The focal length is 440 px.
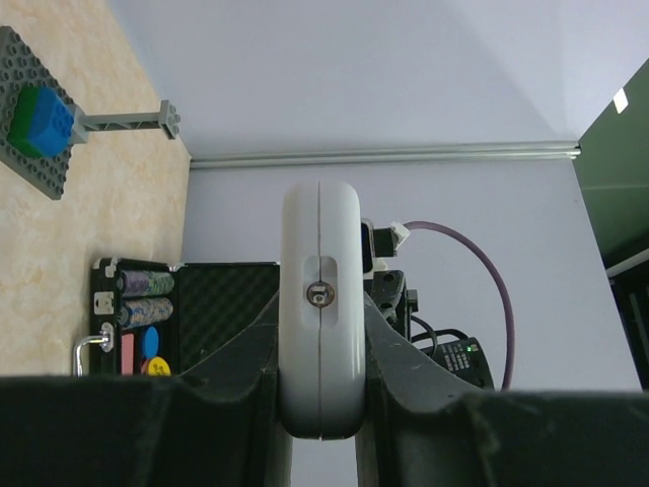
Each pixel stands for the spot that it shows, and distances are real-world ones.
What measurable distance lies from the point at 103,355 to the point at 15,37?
37.1 centimetres

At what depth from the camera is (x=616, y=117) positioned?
135.7cm

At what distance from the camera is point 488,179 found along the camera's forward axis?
106.0cm

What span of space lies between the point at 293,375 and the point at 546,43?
2.909 ft

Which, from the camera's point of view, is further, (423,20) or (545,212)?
(545,212)

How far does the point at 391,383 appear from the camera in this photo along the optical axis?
3.11 inches

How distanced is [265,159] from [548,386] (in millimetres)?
793

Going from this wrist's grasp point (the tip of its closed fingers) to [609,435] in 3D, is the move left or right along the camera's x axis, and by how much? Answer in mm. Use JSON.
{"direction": "right", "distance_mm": 23}

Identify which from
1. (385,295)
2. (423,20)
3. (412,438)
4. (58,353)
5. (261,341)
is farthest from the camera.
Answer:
(423,20)

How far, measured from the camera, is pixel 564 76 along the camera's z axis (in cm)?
85.4

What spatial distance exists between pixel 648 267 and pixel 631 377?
1.72m

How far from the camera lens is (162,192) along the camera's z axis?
84.1cm

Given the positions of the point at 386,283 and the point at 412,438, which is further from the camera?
the point at 386,283

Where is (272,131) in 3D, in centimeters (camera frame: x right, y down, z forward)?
(-11.8, -25.3, 99.0)

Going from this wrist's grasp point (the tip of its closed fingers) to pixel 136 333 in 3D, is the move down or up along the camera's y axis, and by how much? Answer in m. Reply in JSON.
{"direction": "down", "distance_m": 0.115}

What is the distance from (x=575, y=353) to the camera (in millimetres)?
901

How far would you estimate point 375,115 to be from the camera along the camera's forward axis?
955mm

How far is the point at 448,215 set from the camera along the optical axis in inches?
40.38

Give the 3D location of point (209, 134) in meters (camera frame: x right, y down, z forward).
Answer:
(-0.261, -0.246, 0.989)

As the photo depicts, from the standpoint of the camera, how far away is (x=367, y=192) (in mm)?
1052

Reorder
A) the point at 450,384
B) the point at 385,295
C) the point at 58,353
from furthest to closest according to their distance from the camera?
the point at 58,353 → the point at 385,295 → the point at 450,384

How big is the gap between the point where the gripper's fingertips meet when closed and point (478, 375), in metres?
0.24

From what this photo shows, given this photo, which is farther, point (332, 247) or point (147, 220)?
point (147, 220)

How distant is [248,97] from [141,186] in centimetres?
29.1

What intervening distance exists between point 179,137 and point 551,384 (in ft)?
3.06

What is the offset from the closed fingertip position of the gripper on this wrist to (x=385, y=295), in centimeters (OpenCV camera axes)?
(4.2, 1.6, 14.5)

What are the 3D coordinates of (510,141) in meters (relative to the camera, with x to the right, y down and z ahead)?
(0.446, -0.244, 1.050)
